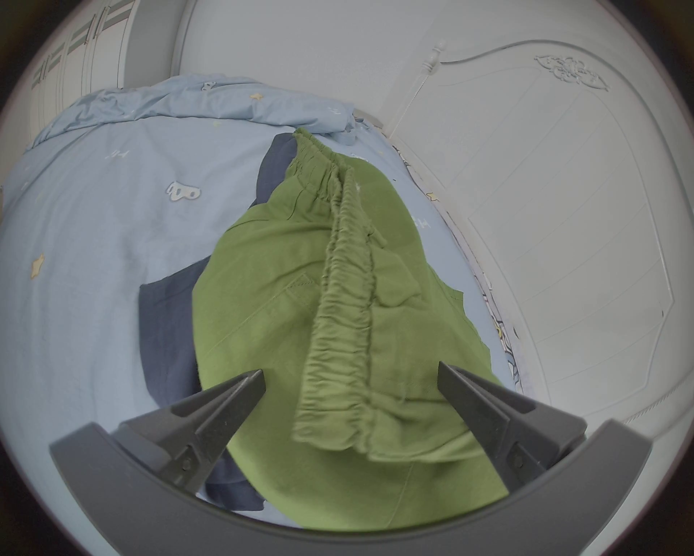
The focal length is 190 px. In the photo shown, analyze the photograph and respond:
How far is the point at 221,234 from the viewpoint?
0.175 metres

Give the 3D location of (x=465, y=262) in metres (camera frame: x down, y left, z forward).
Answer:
(-0.036, -0.260, 0.366)

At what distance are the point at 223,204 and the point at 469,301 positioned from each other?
0.405m

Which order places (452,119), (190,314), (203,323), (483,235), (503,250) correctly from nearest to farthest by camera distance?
(203,323) → (190,314) → (503,250) → (483,235) → (452,119)

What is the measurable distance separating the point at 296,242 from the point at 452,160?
591 mm

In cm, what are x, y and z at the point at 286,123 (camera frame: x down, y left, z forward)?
(-40.3, 15.5, 39.0)

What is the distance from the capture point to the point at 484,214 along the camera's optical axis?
376 millimetres

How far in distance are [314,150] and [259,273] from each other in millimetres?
127

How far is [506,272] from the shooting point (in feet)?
1.062

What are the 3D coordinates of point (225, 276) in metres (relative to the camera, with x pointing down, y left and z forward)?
(-0.002, 0.080, 0.112)

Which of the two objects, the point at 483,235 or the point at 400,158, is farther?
the point at 400,158

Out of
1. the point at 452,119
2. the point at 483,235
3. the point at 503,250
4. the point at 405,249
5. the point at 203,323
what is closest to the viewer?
the point at 203,323

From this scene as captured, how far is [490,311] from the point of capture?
12.53 inches

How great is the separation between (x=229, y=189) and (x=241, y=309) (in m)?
0.197

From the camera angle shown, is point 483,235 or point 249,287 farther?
point 483,235

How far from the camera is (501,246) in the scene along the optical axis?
33.6 cm

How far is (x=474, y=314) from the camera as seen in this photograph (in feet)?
0.931

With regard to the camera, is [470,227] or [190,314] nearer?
[190,314]

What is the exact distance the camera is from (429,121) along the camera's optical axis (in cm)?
54.8

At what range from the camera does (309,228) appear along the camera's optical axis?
143mm

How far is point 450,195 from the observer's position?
47.5cm

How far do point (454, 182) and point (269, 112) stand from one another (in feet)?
1.770

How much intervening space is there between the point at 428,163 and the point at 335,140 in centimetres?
33.8
